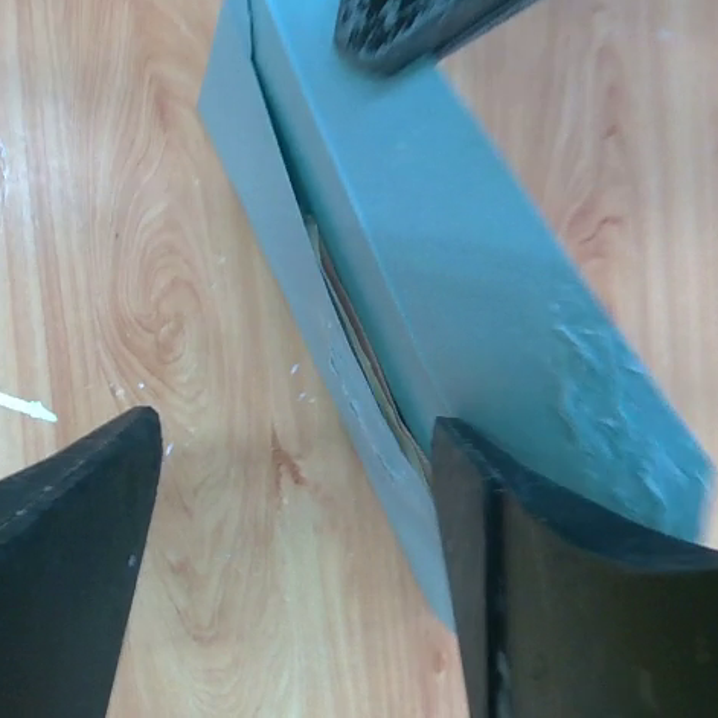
**Would the small white scrap located at (28,406) remain out ahead of the end effector after it moves 3 centimetres forward? True or false?**
True.

**State the lateral offset of the small white scrap located at (28,406) with respect to the gripper tips. Report lengths in cm. Round it. Don't use digits.**
Left by nine centimetres.

